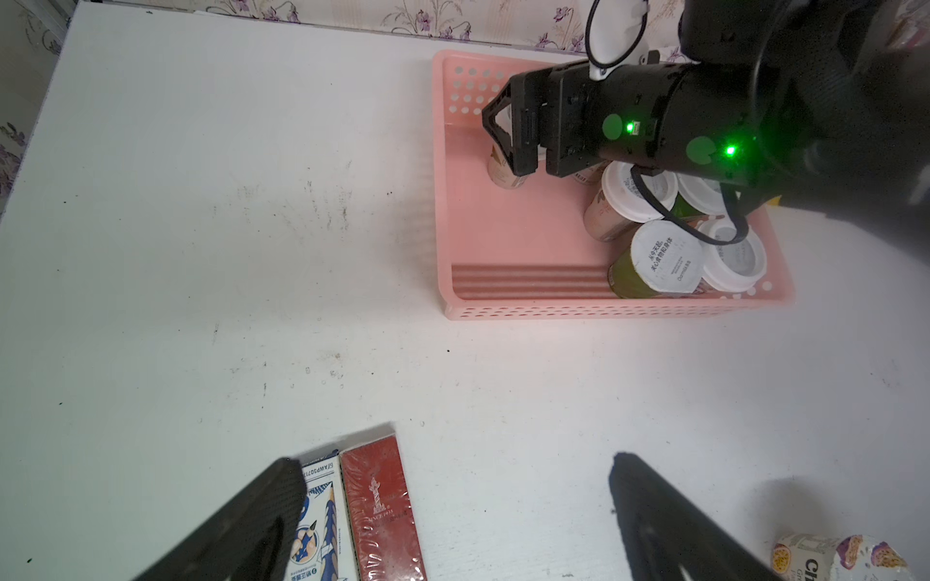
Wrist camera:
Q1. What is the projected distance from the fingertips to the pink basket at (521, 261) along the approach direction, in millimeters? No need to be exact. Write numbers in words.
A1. Two hundred seventy-two millimetres

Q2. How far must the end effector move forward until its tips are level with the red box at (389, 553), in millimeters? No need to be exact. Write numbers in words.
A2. Seventy-four millimetres

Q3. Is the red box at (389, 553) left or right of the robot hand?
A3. Left

